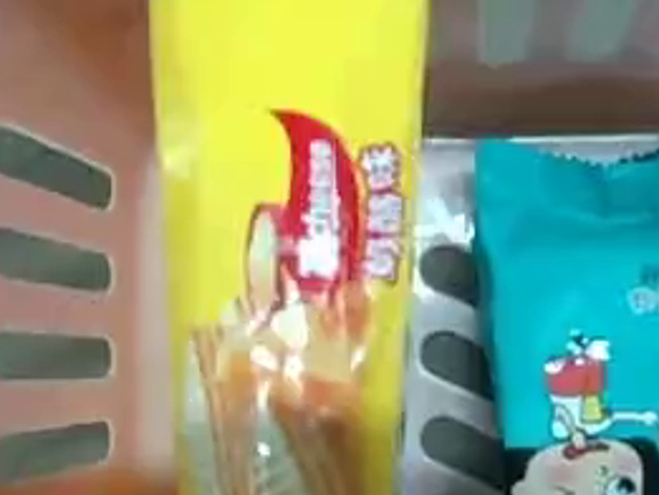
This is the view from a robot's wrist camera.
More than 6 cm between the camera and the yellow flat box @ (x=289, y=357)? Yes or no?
Yes

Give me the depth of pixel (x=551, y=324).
Roughly 17.1 cm from the viewpoint.

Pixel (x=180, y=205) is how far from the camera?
Roughly 11.4 cm.

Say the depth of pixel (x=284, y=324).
It's roughly 11.0 cm from the lens.

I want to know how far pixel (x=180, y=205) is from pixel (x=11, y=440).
Approximately 6.8 cm.

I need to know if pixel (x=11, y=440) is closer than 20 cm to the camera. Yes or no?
Yes

